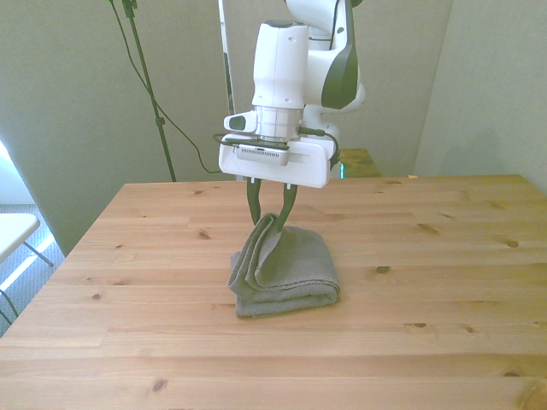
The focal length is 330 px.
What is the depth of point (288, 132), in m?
0.538
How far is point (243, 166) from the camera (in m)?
0.593
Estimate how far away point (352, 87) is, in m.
0.573
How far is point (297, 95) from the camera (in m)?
0.529
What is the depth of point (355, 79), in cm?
56.9
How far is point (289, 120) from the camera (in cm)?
53.1
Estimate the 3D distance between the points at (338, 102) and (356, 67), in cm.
6.3
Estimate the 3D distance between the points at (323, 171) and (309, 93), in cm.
14.8
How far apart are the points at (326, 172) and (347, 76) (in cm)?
16.5
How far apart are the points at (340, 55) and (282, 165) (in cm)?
21.3
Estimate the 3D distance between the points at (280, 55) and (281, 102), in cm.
6.7
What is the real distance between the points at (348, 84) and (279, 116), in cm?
14.2
